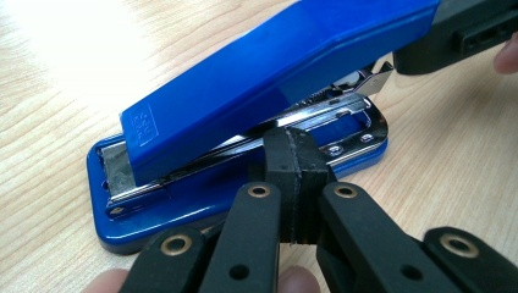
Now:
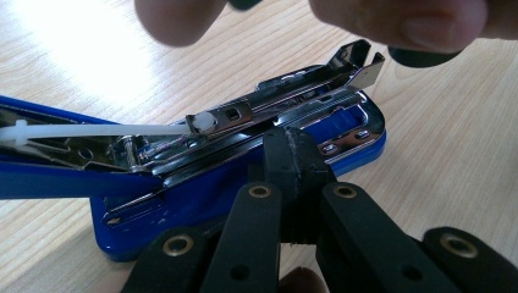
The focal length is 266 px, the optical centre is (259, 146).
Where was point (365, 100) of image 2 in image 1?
[370, 106]
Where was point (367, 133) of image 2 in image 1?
[371, 137]
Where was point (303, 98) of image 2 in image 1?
[312, 100]
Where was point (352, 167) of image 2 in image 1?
[354, 170]
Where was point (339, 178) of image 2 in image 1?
[339, 179]
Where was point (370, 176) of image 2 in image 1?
[371, 179]
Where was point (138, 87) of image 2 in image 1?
[140, 76]
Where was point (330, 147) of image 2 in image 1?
[336, 149]
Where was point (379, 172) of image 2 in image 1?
[379, 177]
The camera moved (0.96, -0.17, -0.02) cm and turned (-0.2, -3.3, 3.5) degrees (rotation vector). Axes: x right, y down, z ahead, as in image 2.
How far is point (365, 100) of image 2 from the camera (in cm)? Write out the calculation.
In image 1: (370, 106)
Lens distortion: small
Without the rotation = (370, 106) rotated by (0.2, 3.3, -3.5) degrees = (386, 97)
Disparity in x = 386 − 365 = 21 px
Pixels from centre = 386 − 259 = 127 px
Depth = (focal length × move right − pixels from centre × move ahead) ÷ disparity = (266 × 0.96 − 127 × (-0.02)) ÷ 21 = (255.36 − (-2.54)) ÷ 21 = 257.9 ÷ 21 = 12.3 cm
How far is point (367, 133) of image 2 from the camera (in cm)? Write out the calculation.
In image 1: (371, 137)
Lens distortion: small
Without the rotation = (371, 137) rotated by (0.2, 3.3, -3.5) degrees = (389, 128)
Disparity in x = 389 − 367 = 22 px
Pixels from centre = 389 − 259 = 130 px
Depth = (focal length × move right − pixels from centre × move ahead) ÷ disparity = (266 × 0.96 − 130 × (-0.02)) ÷ 22 = (255.36 − (-2.6)) ÷ 22 = 257.96 ÷ 22 = 11.7 cm
